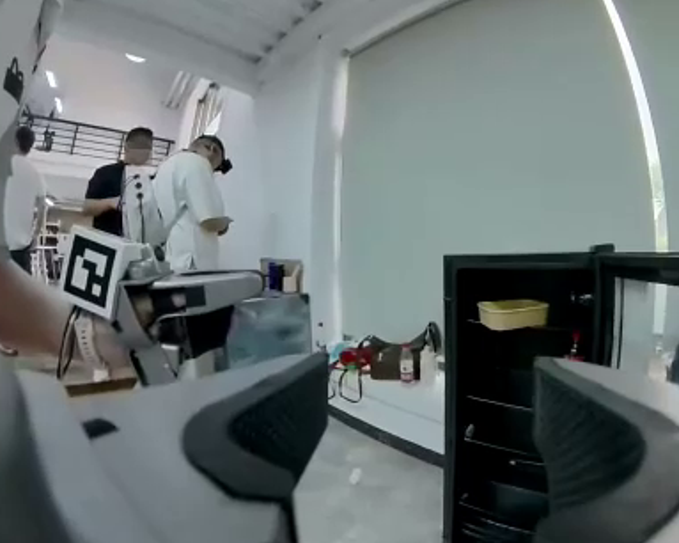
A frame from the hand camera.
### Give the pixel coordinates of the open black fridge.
column 458, row 410

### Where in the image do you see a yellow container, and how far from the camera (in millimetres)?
column 511, row 314, 501 millimeters

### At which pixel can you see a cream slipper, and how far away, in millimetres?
This photo doesn't show any cream slipper.

